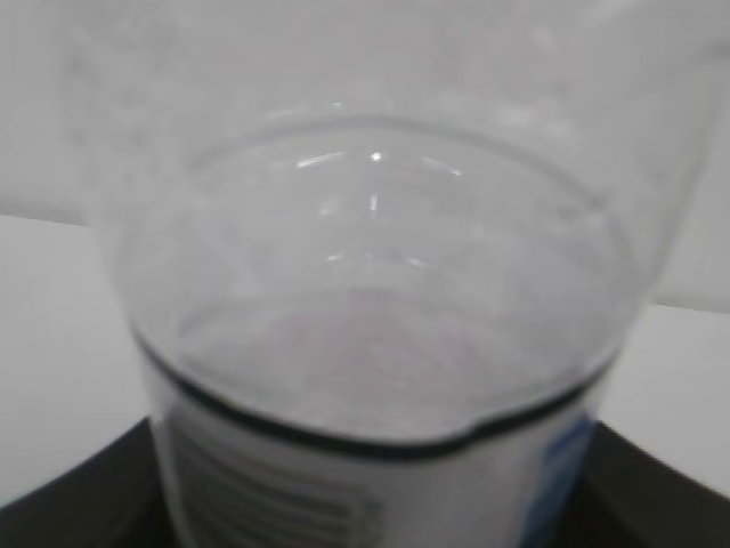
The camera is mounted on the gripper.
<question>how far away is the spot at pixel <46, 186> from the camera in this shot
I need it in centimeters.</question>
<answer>Close to 43.5 centimeters.</answer>
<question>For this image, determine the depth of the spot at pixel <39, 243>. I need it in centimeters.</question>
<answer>About 40.8 centimeters from the camera.</answer>
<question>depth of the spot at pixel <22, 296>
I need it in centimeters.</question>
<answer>35.7 centimeters.</answer>
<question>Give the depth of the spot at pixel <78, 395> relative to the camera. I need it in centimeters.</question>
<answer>It's 29.4 centimeters away.</answer>
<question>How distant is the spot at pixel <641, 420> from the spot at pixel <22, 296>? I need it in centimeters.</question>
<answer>About 37.7 centimeters.</answer>
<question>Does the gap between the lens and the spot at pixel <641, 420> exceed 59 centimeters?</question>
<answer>No.</answer>
